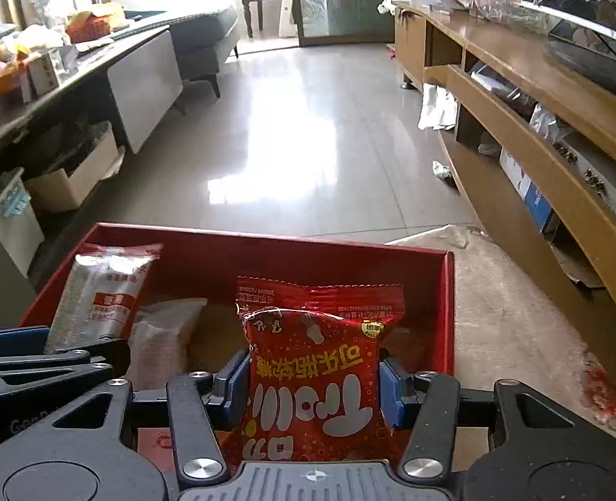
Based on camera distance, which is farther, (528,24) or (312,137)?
(312,137)

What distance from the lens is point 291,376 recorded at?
120mm

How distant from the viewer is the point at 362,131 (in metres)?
1.112

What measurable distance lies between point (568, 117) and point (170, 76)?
1288mm

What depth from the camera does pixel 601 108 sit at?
0.988 ft

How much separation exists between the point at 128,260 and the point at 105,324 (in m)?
0.038

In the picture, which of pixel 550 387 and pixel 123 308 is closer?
pixel 123 308

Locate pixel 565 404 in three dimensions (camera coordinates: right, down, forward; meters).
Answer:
(0.169, 0.099, 0.187)

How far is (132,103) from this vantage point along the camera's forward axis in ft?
2.984

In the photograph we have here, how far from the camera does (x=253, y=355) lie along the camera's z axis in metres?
0.123

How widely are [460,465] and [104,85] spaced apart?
3.283 ft

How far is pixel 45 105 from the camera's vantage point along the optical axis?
542mm

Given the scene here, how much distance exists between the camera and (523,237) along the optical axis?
52.2 centimetres

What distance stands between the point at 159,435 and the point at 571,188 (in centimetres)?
43.8

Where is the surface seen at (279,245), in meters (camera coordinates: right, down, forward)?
(-0.018, -0.003, 0.236)

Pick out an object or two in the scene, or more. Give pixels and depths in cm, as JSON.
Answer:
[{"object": "red box", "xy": [447, 314], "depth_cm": 17.7}, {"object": "beige-covered low table", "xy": [507, 334], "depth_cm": 23.4}, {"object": "white packet", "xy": [165, 339], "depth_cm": 23.3}, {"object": "silver packet", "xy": [100, 294], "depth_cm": 17.1}, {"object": "red snack bag", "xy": [317, 369], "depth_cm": 12.0}]

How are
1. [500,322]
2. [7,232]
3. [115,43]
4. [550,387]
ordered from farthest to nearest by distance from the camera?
[115,43] → [7,232] → [500,322] → [550,387]

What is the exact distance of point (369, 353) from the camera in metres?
0.120
